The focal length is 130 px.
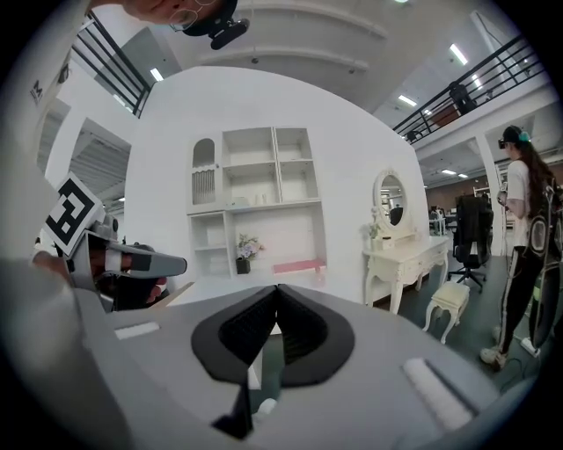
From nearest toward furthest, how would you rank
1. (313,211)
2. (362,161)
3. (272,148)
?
(272,148) → (313,211) → (362,161)

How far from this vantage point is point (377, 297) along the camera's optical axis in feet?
4.054

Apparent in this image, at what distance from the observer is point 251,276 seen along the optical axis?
93.9 centimetres

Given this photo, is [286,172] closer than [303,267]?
No

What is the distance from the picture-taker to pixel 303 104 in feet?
3.821

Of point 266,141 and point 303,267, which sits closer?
point 303,267

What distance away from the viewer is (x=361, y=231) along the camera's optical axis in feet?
3.954

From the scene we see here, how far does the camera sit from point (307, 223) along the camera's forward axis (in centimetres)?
116.4

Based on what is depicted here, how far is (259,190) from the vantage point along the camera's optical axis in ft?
3.701

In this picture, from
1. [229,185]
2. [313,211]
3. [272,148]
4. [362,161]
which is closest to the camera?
[272,148]

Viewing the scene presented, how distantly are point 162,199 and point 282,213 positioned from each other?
3.773ft

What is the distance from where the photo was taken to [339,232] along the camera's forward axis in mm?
1182

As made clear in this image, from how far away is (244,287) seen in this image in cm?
75.1

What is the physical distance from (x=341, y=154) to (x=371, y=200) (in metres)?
0.573

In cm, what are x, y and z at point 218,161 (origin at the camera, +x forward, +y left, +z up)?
(85.5, 43.7, 44.1)

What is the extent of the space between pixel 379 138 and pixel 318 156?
3.137 ft

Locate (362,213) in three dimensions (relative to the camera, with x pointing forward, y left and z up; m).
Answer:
(1.210, -0.832, 0.098)

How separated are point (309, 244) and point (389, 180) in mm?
1209

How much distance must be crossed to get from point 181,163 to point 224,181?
59.7 cm

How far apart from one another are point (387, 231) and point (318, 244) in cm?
78.4

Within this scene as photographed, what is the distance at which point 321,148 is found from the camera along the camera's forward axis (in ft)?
3.852

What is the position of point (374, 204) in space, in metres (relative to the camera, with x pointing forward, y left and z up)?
(1.224, -0.992, 0.195)

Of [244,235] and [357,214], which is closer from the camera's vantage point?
[244,235]
